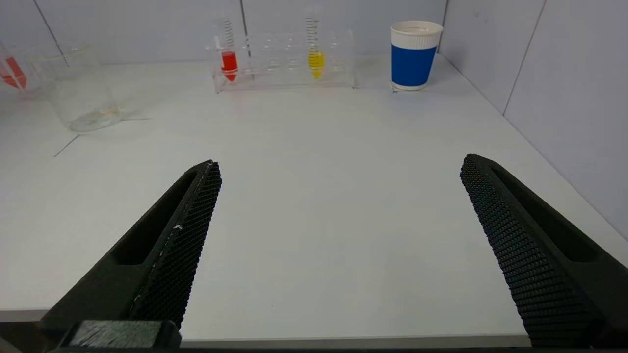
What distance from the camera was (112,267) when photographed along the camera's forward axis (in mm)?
76

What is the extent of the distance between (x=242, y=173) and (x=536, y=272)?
0.314 m

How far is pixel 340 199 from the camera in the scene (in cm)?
32.1

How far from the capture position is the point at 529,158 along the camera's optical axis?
364mm

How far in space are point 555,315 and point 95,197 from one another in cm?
39.2

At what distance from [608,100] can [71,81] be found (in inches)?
23.30

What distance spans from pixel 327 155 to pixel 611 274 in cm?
32.1

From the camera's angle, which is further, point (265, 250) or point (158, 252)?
point (265, 250)

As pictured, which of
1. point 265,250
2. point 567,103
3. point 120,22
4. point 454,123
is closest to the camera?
point 265,250

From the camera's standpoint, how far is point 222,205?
1.051 feet

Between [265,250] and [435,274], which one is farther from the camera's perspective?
[265,250]

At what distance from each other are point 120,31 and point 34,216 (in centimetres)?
49.0

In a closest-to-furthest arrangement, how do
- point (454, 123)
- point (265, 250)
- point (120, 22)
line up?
point (265, 250)
point (454, 123)
point (120, 22)

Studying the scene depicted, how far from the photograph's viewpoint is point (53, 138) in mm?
441

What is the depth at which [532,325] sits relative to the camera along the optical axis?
0.272 ft

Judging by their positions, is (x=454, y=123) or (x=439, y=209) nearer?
(x=439, y=209)

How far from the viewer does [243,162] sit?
378 millimetres

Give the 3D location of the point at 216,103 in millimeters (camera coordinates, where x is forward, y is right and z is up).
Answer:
(507, -159, 122)

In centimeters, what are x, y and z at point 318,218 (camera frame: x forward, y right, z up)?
(30.1, 0.2, -3.6)

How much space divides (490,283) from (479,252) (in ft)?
0.099

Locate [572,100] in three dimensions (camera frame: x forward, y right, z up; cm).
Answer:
(32.3, 26.1, 8.2)

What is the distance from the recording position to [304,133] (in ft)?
1.395

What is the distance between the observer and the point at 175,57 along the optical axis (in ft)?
2.235
